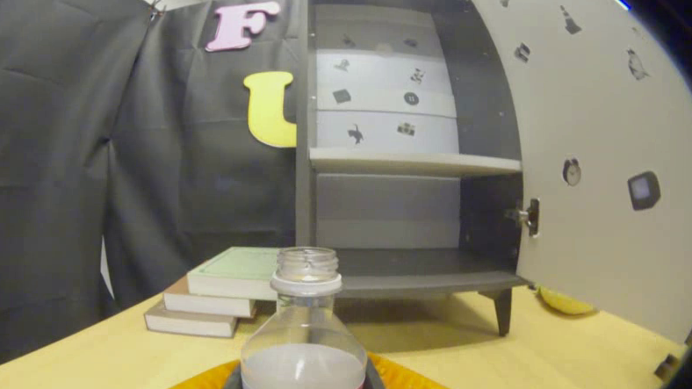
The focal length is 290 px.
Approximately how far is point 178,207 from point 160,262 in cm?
22.4

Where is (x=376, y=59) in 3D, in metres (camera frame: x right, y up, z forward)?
(0.098, 0.429, 0.702)

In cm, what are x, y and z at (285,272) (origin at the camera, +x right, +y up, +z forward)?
(-2.5, -3.7, 11.2)

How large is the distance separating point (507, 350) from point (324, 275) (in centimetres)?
47.1

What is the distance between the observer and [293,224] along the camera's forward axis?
0.846 m

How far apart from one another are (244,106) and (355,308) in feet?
2.528

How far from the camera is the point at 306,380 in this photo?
3.46 inches

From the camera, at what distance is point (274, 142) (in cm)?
85.1

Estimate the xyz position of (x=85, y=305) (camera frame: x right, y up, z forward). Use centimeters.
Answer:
(-82.2, -38.7, 53.7)

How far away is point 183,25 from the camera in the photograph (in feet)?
2.824

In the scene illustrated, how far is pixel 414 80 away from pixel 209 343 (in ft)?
2.789

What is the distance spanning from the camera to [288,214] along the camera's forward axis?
84.7cm

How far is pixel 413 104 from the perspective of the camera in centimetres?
70.7

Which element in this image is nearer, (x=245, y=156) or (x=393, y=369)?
(x=393, y=369)

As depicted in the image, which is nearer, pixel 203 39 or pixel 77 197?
pixel 77 197

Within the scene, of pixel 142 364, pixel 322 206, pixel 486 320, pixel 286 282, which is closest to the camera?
pixel 286 282

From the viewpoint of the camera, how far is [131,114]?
77.9cm

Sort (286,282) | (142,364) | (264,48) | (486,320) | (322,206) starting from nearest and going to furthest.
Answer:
(286,282) → (142,364) → (486,320) → (322,206) → (264,48)

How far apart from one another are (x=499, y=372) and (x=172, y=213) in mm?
1000

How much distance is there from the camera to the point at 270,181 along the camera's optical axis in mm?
845

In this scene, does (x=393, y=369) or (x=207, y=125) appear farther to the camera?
(x=207, y=125)

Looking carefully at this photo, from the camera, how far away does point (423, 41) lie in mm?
711

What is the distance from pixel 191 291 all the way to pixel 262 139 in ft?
1.891
